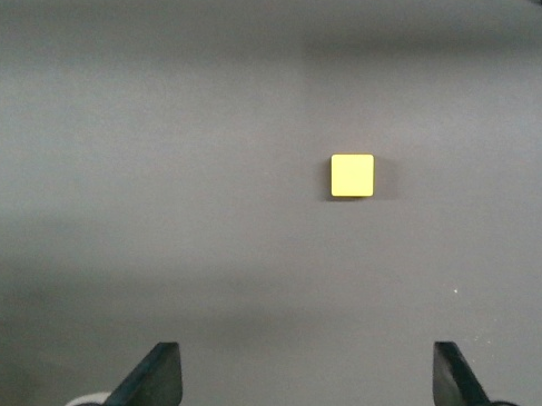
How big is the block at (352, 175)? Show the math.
Physical size ≈ 5.2 cm
Endpoints: (352, 154), (352, 197)
Size in pixels = 197 − 154 = 43 px
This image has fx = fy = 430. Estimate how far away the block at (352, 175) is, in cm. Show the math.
Depth = focal length × physical size / size in pixels = 430 × 5.2 / 43 = 52.0 cm
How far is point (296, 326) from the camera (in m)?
0.597
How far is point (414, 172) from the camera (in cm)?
56.4
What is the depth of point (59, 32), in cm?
56.5
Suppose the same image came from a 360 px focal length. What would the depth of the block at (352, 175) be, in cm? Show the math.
Depth = focal length × physical size / size in pixels = 360 × 5.2 / 43 = 43.5 cm
